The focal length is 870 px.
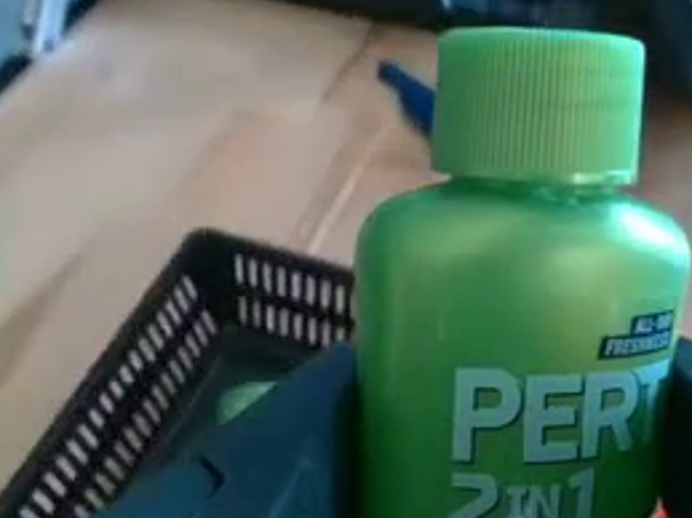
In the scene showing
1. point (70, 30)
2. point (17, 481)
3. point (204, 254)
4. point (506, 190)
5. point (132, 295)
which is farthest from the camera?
point (70, 30)

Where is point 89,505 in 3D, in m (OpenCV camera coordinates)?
(-0.098, 0.095, 0.350)

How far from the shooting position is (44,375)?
409mm

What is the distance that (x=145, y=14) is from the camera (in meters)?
0.590

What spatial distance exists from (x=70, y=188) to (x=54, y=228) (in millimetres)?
29

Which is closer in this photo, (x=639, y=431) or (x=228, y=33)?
(x=639, y=431)

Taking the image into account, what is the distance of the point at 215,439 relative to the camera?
78 mm

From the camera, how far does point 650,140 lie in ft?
1.568

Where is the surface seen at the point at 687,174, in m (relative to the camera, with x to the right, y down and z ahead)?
(0.189, -0.046, 0.459)

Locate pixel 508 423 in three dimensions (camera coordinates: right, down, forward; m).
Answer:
(0.016, 0.016, 0.083)

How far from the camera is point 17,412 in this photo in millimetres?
398

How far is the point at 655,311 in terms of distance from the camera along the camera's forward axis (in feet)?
0.278

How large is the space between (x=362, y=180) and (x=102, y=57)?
8.02 inches

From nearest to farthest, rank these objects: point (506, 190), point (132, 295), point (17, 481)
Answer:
1. point (506, 190)
2. point (17, 481)
3. point (132, 295)

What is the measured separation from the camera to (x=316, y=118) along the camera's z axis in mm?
510

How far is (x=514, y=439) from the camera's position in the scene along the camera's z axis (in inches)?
3.28

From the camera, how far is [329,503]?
8.4 centimetres

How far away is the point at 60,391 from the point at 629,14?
29.3cm

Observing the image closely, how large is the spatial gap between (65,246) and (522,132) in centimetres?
40.7

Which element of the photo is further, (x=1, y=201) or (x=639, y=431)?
(x=1, y=201)

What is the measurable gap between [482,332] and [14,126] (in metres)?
0.493

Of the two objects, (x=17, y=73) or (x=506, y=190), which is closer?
(x=506, y=190)

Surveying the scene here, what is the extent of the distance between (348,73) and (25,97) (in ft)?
0.643
